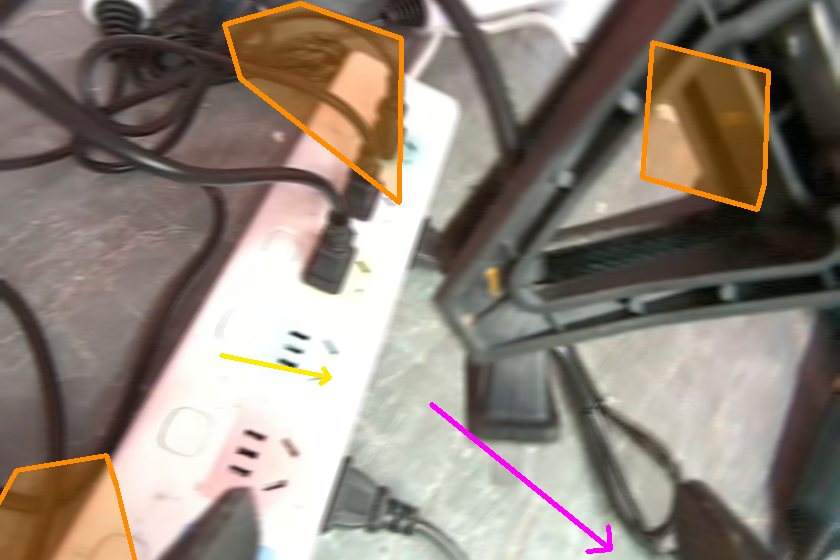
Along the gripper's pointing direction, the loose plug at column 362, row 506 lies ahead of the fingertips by 79 millimetres.
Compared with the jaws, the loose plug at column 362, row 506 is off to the left.
